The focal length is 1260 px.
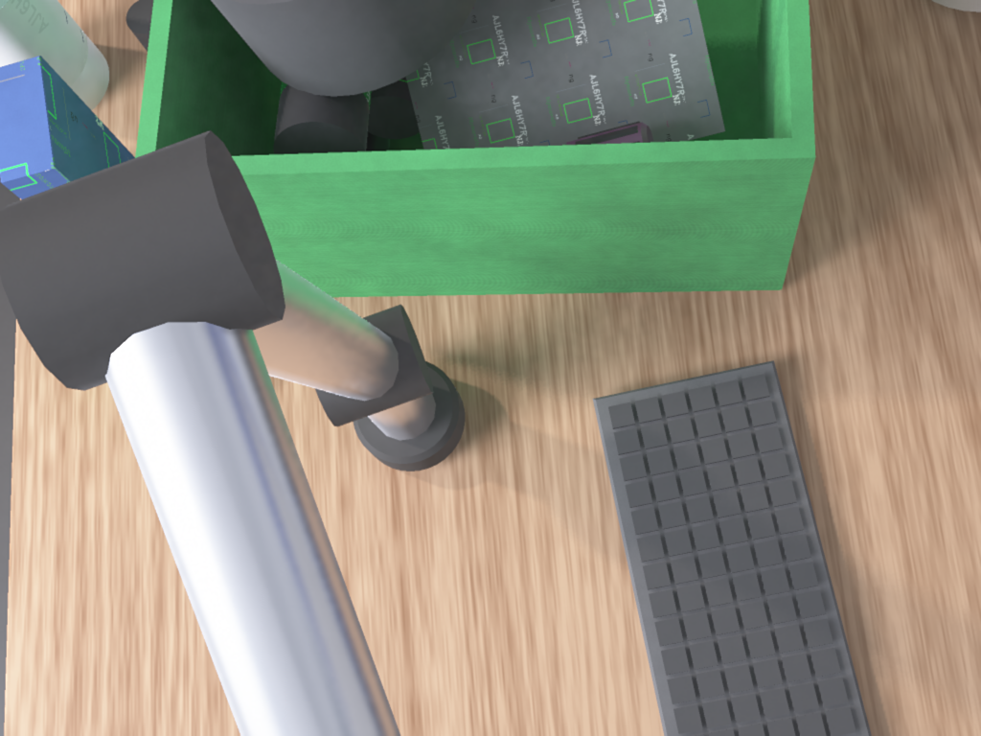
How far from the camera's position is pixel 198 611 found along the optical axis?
370mm

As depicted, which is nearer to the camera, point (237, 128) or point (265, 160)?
point (265, 160)

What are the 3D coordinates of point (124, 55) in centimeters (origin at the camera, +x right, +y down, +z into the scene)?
(-30.4, -25.9, 104.2)

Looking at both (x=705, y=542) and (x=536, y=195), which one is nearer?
(x=536, y=195)

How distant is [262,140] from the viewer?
37.86 inches

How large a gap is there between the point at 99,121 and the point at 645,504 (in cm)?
48.8

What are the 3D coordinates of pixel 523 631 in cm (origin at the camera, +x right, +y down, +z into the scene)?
(2.3, 18.2, 86.7)

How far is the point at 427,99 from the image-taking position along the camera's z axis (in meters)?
0.867

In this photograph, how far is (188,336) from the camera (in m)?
0.355

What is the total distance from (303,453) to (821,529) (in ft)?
1.224

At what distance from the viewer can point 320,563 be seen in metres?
0.371

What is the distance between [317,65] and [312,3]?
0.060 m

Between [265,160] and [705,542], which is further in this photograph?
[705,542]

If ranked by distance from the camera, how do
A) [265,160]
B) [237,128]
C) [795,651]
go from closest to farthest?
[265,160] → [795,651] → [237,128]

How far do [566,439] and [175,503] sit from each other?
0.559 meters

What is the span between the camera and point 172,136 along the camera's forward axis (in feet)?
2.577

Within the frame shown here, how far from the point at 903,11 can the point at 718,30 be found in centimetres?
14.0

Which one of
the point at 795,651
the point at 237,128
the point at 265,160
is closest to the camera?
the point at 265,160

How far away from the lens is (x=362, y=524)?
903 mm

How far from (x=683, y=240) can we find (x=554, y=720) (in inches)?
13.11

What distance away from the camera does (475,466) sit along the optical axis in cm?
90.4

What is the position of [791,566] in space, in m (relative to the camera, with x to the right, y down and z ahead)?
(0.201, 0.133, 0.838)

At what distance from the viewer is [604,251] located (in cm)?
84.7
